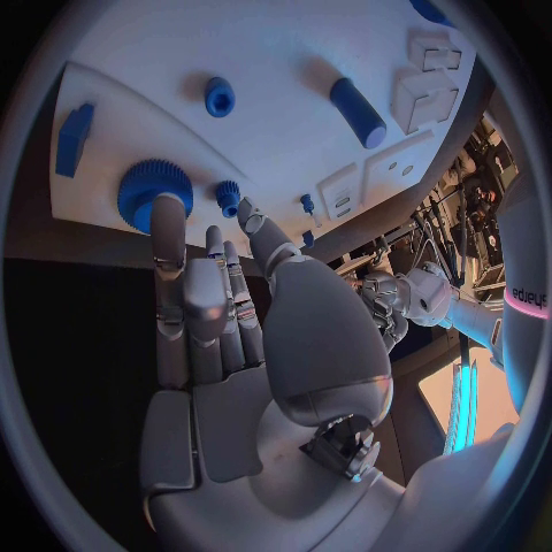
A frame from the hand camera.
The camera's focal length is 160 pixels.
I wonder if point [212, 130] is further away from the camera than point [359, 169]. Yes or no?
no
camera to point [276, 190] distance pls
~6.0 inches
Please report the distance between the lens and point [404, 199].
~11.2 inches
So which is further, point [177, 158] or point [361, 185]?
point [361, 185]
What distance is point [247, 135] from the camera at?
~3.1 inches
